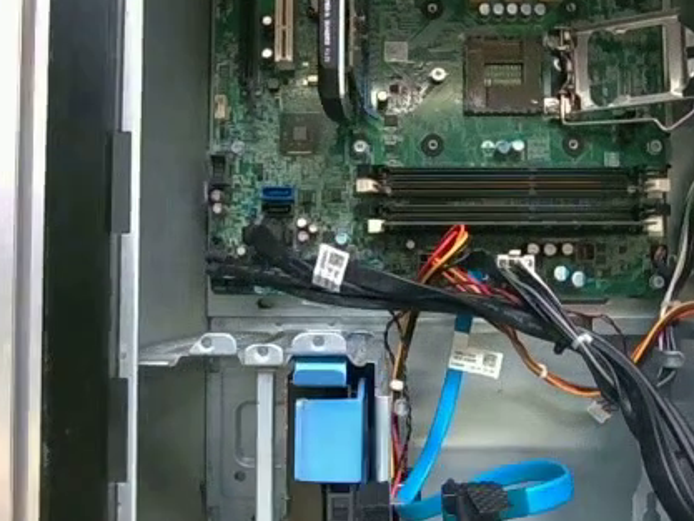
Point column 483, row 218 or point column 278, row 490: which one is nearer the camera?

Point column 278, row 490.

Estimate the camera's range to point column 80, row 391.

7.9in.

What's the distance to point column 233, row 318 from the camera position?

14.5in.

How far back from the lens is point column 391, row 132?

14.0in.

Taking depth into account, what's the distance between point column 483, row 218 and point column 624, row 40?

4.9in.

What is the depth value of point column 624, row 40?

13.6in.

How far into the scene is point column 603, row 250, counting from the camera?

13.5in.

